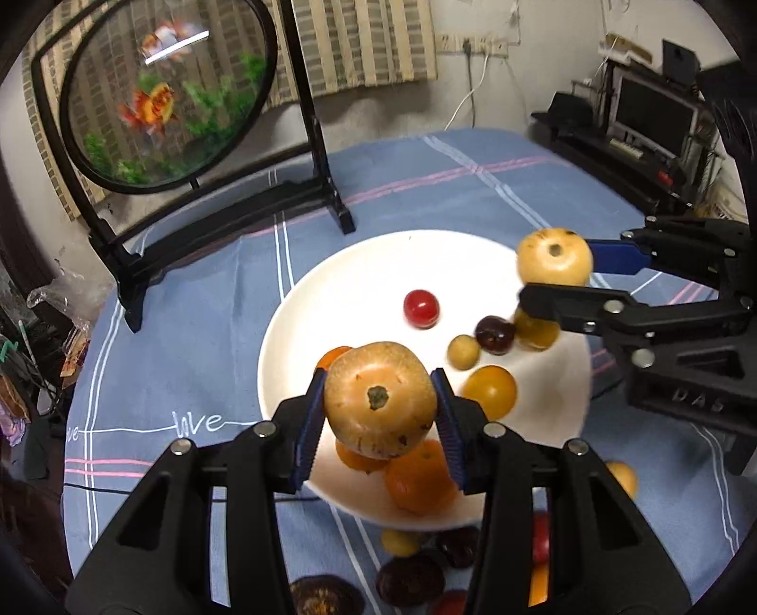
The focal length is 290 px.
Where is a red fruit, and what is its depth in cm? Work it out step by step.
Pixel: (420, 308)
Edge pixels: (421, 289), (421, 329)
Size in the image = 329 - 289 = 40 px
Physical size: about 3.2 cm
Distance from the camera = focal length * physical size / size in the image = 290 * 3.2 / 40 = 23.2 cm
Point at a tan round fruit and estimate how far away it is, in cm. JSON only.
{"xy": [379, 400], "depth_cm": 9.6}
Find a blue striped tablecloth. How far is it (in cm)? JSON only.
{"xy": [198, 303], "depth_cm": 30.8}
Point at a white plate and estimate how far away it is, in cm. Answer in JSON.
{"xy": [330, 303], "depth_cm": 26.3}
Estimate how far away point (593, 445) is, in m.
0.153
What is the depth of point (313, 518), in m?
0.154
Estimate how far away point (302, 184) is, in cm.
37.0
